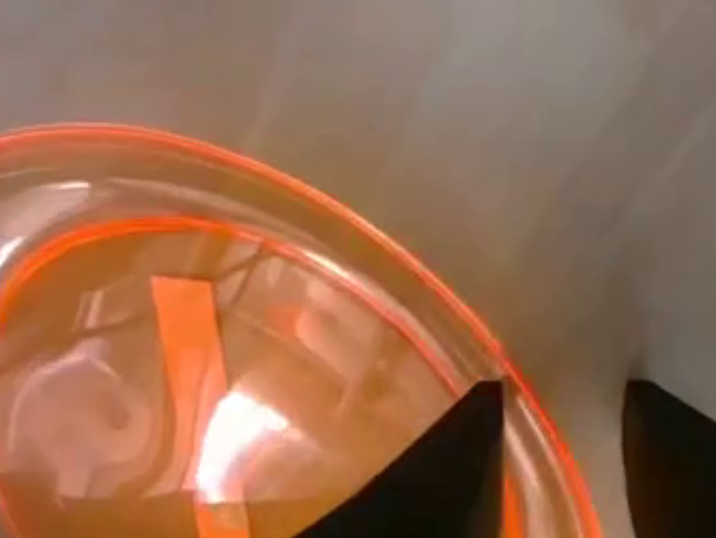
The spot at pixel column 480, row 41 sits 10.1 cm from the camera.
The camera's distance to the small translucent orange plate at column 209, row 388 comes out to 13.5 cm.
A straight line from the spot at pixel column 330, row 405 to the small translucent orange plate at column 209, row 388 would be 2.4 cm long.
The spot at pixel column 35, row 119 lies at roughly 13.8 cm from the camera.
